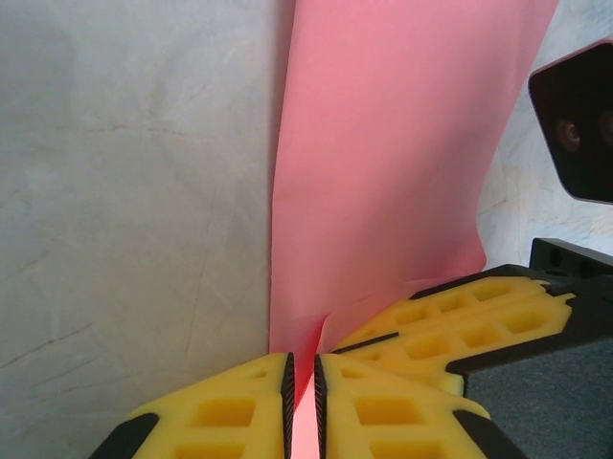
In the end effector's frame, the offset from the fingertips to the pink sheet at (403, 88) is 0.026 m to the right, 0.063 m up and 0.035 m forward.
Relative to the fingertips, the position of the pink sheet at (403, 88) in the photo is higher.
